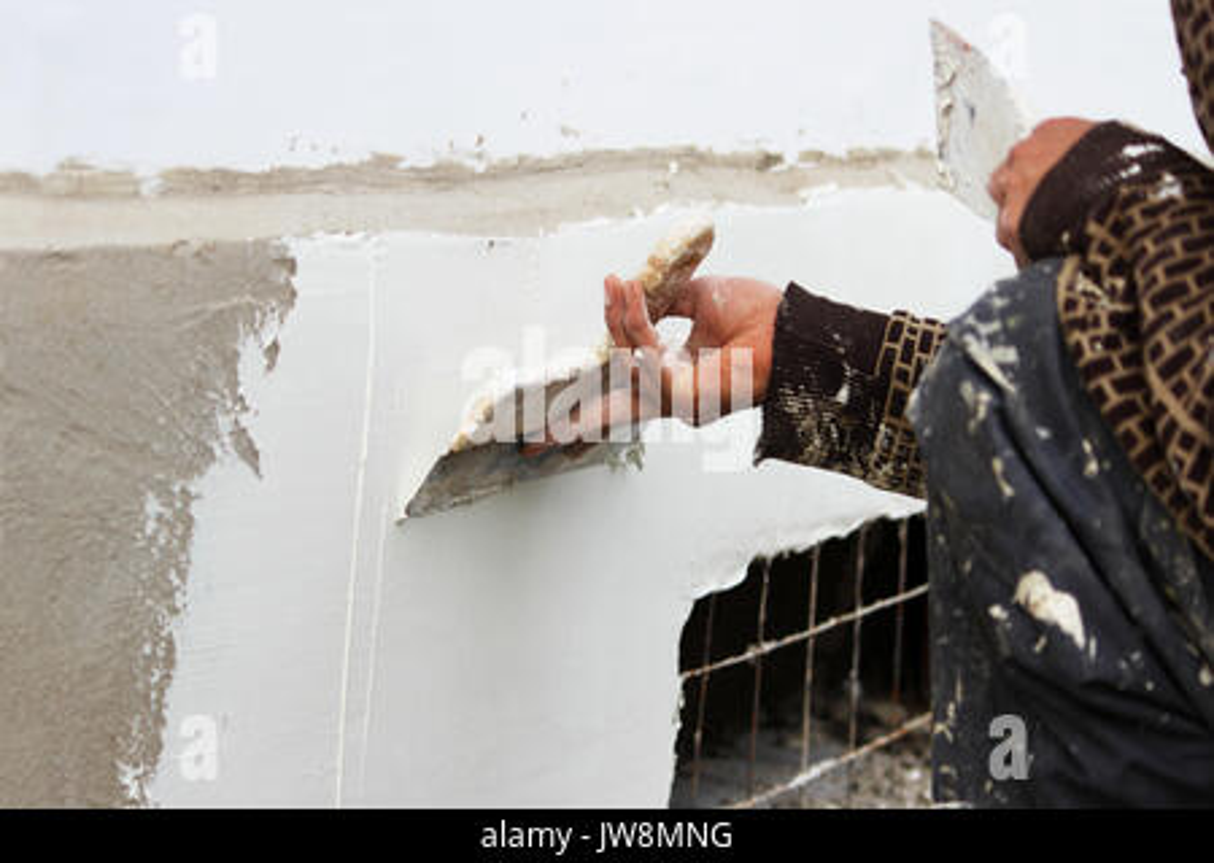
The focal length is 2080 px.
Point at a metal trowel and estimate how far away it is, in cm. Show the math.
Position in the image: (538, 395)
Edge pixels: (400, 519), (713, 235)
Apparent size = √((713 - 400)² + (519 - 235)²) = 423 px
Real size ≈ 25.0 cm
Distance = focal length × real size / apparent size = 2080 × 25.0 / 423 = 122.9 cm
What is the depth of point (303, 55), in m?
1.17
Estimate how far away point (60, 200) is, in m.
1.09
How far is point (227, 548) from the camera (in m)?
1.18
